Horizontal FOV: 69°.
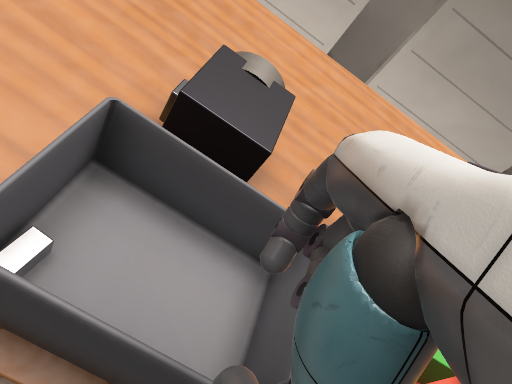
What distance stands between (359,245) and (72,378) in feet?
0.905

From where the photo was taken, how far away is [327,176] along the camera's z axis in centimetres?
14.8

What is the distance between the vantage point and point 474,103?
227.3 centimetres

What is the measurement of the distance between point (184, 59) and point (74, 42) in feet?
0.529

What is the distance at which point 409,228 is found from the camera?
3.65 inches

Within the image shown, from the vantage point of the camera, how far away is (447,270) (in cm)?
7.7

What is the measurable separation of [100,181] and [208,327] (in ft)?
0.600

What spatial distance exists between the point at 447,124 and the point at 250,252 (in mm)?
2390

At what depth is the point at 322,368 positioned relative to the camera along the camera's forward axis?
0.333ft

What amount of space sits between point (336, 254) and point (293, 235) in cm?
12.0

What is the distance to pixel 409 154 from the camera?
111mm

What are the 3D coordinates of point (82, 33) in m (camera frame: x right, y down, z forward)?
(-0.233, -0.212, 0.500)

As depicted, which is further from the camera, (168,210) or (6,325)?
(168,210)

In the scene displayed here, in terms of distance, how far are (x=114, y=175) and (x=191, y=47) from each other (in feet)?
1.035

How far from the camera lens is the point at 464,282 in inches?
2.87

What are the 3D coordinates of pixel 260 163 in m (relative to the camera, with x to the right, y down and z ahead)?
(0.005, -0.030, 0.392)

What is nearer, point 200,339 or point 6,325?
point 6,325

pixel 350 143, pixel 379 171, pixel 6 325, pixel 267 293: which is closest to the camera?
pixel 379 171

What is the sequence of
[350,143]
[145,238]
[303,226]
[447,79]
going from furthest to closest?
[447,79] → [145,238] → [303,226] → [350,143]

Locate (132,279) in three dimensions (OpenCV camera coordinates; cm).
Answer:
(-11.4, 8.0, 34.3)

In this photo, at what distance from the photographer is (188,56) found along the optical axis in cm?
59.7

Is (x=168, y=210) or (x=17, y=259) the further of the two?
(x=168, y=210)

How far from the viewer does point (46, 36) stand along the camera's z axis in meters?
0.463
